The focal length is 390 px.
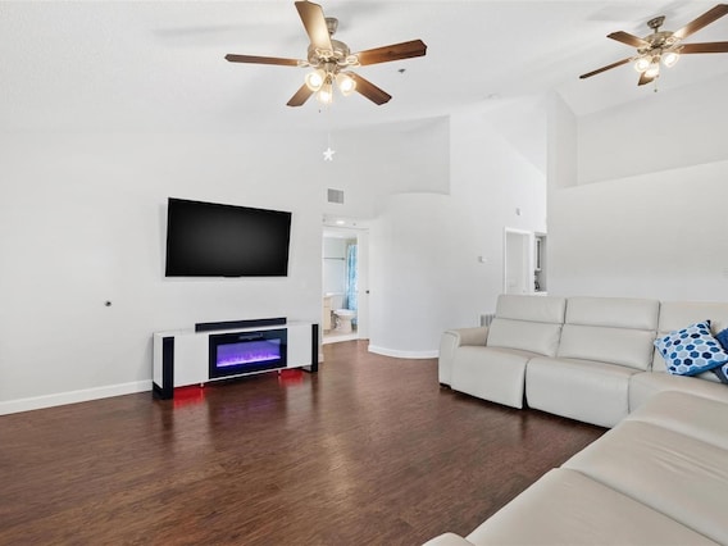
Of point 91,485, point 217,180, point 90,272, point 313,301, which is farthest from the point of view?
point 313,301

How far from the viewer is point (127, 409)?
11.3 ft

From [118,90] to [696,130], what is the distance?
6.12 metres

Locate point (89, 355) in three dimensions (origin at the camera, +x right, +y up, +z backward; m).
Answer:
(-2.66, -0.80, -3.69)

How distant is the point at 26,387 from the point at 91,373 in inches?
19.0

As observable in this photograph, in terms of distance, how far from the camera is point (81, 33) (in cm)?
223

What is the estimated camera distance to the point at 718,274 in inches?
162

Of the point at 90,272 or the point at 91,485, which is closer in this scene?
the point at 91,485

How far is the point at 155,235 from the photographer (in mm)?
4060

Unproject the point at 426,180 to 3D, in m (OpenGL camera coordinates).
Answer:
(0.99, 1.48, -6.19)

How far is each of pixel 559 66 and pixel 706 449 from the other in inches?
159

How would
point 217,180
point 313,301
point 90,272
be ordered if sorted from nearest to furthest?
point 90,272 < point 217,180 < point 313,301

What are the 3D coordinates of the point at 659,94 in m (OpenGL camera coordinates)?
(3.72, 2.25, -4.91)

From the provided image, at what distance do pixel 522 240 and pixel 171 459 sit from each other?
6.97m

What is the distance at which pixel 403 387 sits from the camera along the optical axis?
4.12 m

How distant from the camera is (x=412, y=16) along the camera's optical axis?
2.76m

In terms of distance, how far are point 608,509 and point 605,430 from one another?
83.3 inches

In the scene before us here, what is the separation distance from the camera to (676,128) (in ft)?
15.8

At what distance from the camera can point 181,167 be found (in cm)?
423

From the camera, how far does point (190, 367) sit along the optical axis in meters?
3.91

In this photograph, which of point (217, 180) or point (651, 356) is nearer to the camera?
point (651, 356)

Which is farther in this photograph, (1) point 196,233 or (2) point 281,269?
(2) point 281,269

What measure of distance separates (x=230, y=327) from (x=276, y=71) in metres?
2.69
